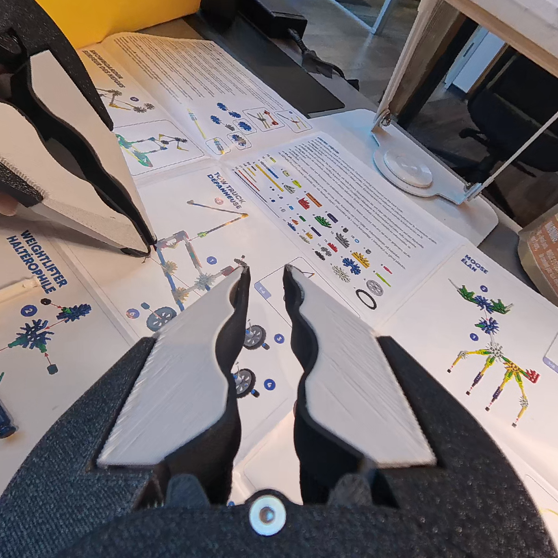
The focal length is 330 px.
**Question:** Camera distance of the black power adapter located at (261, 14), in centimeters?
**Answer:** 49.4 centimetres

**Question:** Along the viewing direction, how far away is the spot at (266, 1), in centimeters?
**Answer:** 50.2 centimetres

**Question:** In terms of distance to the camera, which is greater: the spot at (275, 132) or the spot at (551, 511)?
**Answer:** the spot at (275, 132)

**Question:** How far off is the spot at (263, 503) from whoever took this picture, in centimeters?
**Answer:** 5.2 centimetres

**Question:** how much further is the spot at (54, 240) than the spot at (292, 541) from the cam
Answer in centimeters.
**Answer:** 14.5 centimetres

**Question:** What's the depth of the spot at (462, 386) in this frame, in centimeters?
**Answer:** 22.7 centimetres

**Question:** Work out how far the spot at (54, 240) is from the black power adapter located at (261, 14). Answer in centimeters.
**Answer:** 47.3 centimetres

